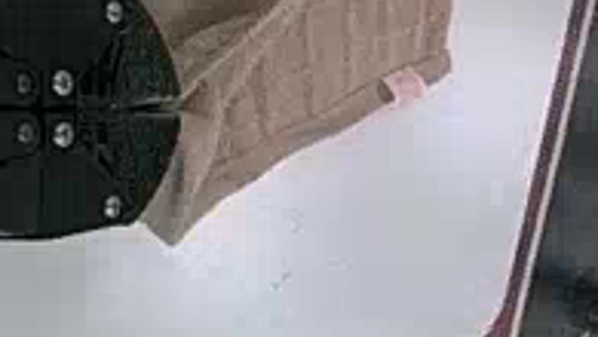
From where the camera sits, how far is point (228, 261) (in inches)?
13.44

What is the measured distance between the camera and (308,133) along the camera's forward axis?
1.108ft

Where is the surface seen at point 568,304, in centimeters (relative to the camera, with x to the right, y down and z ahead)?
(164.6, 83.9, 395.0)

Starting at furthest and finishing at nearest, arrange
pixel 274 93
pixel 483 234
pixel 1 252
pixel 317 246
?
pixel 483 234
pixel 317 246
pixel 274 93
pixel 1 252

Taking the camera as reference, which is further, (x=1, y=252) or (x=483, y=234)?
(x=483, y=234)

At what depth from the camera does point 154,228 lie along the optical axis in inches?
11.60

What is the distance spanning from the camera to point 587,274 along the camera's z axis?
4099 mm

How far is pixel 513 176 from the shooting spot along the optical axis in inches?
22.10

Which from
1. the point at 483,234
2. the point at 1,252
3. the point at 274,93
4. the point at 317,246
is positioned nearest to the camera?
the point at 1,252

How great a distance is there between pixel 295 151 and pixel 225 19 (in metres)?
0.08

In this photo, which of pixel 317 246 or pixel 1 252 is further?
pixel 317 246

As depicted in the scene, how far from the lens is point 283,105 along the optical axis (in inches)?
12.95

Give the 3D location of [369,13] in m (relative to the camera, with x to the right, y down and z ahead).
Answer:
(0.039, -0.084, 0.356)

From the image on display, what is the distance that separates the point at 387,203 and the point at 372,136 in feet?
0.17

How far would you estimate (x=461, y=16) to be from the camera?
426 mm

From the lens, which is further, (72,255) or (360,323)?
(360,323)

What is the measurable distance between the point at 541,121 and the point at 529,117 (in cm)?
2.7

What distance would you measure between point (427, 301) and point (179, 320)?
23.7 centimetres

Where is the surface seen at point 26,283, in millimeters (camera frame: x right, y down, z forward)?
(-99, 42, 269)

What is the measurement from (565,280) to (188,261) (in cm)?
386.5

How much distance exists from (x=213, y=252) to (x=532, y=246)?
121.17 inches

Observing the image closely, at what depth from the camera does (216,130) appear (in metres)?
0.29

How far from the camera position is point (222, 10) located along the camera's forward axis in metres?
0.28
